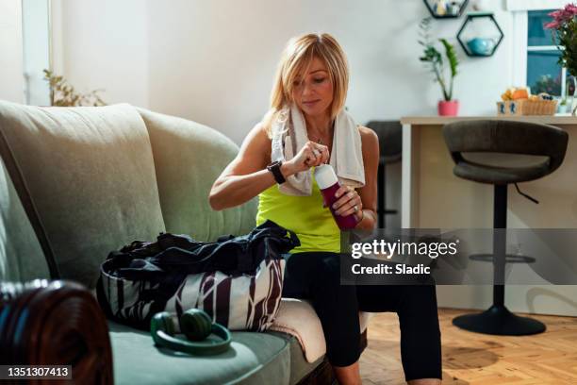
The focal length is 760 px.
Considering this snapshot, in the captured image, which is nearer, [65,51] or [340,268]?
[340,268]

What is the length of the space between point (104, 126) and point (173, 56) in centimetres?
402

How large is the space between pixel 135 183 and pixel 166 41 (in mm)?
4096

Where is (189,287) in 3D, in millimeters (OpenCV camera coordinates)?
(-207, 199, 1594)

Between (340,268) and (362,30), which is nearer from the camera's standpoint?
(340,268)

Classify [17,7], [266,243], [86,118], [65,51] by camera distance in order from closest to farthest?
[266,243] → [86,118] → [17,7] → [65,51]

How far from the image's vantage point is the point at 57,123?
1896 millimetres

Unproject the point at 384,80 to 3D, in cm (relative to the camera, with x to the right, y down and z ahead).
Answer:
(72, -84, 568)

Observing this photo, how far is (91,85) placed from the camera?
5516mm

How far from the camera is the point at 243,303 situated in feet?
5.32

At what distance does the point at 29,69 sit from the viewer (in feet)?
16.7

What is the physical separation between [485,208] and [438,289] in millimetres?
453

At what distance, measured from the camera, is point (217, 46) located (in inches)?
234

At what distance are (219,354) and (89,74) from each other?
4427mm

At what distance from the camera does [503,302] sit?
3.40 metres

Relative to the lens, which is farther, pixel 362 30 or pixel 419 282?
pixel 362 30

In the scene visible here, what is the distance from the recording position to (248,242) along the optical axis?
5.61 ft

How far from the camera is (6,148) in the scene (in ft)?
5.69

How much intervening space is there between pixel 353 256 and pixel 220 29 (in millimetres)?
4251

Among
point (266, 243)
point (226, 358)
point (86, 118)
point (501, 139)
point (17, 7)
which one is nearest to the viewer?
point (226, 358)

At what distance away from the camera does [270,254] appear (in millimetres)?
1679

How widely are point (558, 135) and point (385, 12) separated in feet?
9.35

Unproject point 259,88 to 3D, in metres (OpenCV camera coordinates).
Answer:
(-0.22, -0.81, 5.91)
